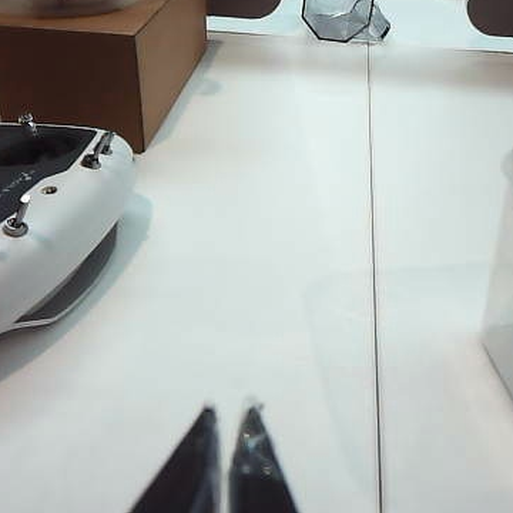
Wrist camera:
What's the along-axis gap between the gripper tips and the box at x=110, y=71?
36.9 cm ahead.

Tell me the sideways distance I'd have to cover to line up with the box at x=110, y=71.
Around 12.5 cm left.

